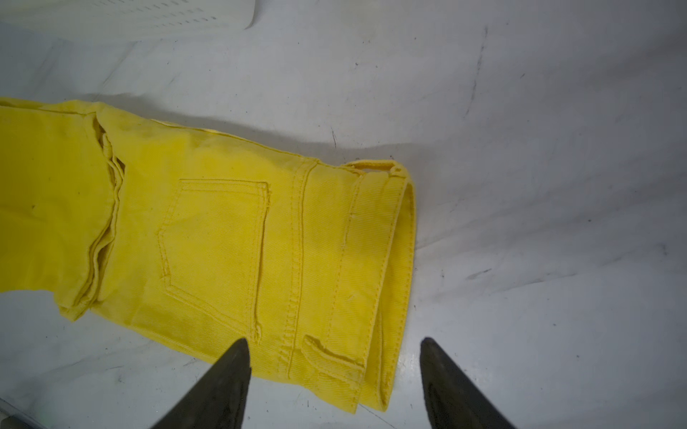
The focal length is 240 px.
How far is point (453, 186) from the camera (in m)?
0.173
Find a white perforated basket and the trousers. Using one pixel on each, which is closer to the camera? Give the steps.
White perforated basket: pixel (96, 21), depth: about 24.1 cm
Trousers: pixel (211, 238), depth: about 21.1 cm
Compare the depths: 21.1 < 24.1
Closer to the camera: trousers
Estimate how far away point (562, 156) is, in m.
0.152
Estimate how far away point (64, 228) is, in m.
0.275
